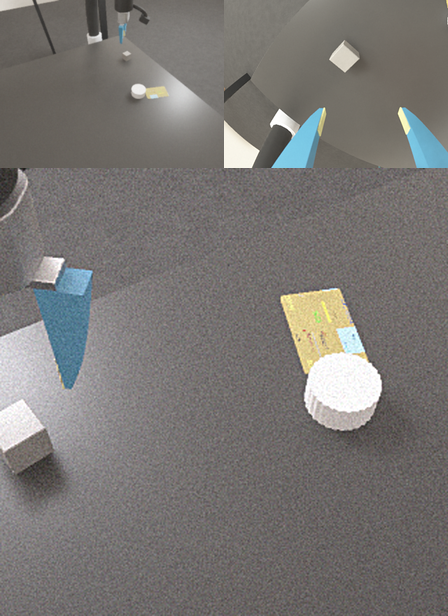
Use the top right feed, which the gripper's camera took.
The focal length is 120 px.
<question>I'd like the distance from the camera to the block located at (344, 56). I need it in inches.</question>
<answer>6.7 in.</answer>
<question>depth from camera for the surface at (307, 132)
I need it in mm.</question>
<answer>83 mm.</answer>
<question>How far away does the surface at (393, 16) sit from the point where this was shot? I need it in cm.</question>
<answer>15.3 cm.</answer>
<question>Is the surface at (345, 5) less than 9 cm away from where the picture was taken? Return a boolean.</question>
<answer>False</answer>
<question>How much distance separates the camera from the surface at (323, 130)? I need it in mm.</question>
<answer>329 mm.</answer>
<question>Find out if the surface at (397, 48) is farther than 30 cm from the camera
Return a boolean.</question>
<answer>False</answer>
